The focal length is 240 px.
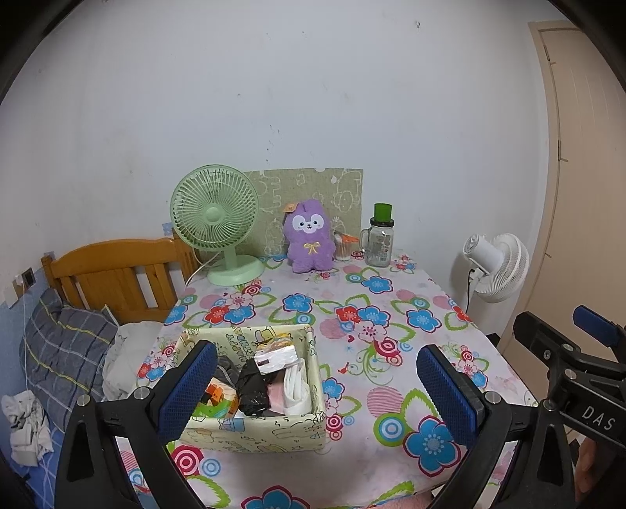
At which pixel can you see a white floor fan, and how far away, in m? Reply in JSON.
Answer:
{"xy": [495, 266], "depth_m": 0.717}

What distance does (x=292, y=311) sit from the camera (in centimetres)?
52.7

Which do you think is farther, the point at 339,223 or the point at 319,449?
the point at 339,223

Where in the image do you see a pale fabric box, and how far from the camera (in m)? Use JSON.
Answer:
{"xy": [258, 428], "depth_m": 0.200}

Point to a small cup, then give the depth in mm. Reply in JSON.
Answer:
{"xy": [343, 248], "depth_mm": 741}

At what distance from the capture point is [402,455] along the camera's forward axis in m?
0.232

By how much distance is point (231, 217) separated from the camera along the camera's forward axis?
0.520m

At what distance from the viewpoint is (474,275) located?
0.770 m

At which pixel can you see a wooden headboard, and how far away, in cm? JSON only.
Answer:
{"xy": [114, 270], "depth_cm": 69.7}

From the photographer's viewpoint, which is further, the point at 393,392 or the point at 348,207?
the point at 348,207

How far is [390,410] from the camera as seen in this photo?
301 millimetres

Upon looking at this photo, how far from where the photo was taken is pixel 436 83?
1.871 ft

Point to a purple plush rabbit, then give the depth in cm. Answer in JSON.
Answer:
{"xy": [309, 237], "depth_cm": 67.3}

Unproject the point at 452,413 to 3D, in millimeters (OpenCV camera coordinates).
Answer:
(52, 53, 69)

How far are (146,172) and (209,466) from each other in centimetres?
81.9

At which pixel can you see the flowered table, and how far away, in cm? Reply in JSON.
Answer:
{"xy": [391, 313], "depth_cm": 51.2}

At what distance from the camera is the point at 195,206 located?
0.484 meters

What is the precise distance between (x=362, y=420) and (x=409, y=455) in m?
0.087

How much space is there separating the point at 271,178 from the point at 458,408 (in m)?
0.740

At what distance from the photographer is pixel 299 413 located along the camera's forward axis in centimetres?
22.7

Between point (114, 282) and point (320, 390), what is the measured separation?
3.115 ft

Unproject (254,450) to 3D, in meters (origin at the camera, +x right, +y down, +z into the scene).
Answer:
(-0.076, 0.219, 0.233)

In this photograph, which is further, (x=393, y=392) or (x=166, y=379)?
(x=393, y=392)
